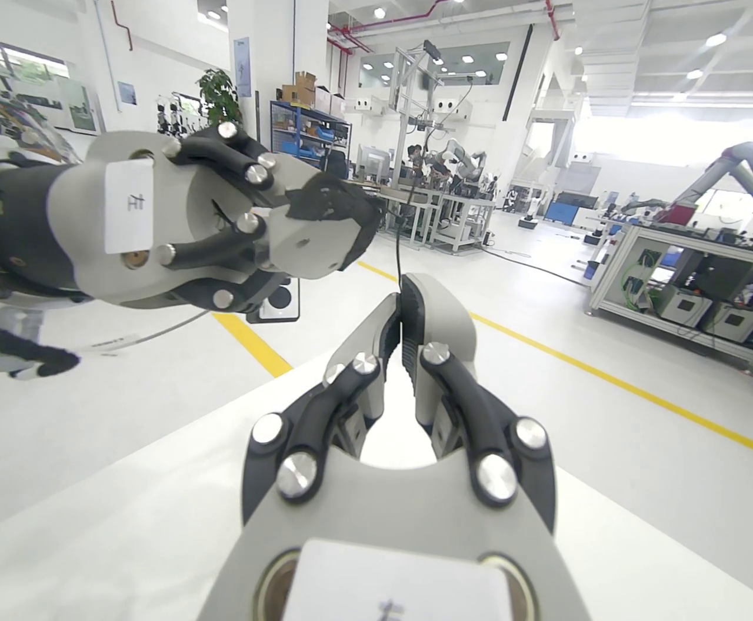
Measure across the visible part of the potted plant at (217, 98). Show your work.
Real size ≈ 48.1 cm
Edges: (206, 102), (236, 94)
Apparent size = √((236 − 206)² + (102 − 94)²) = 31 px
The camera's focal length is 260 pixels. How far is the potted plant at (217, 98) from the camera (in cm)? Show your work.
Distance = focal length × real size ÷ apparent size = 260 × 48.1 ÷ 31 = 403.4 cm
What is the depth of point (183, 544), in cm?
23.1
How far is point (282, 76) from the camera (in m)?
4.067
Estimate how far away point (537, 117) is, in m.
5.407
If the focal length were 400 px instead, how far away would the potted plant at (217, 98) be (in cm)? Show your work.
Distance = focal length × real size ÷ apparent size = 400 × 48.1 ÷ 31 = 620.6 cm
